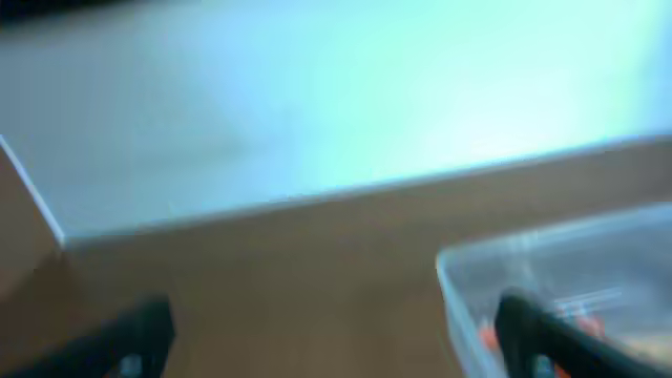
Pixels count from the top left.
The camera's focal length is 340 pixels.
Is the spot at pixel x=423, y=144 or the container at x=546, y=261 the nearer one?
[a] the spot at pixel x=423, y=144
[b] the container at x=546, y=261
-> b
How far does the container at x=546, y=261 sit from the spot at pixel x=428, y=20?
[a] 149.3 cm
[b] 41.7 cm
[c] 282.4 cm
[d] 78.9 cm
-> b
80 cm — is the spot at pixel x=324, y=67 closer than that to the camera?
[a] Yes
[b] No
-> a
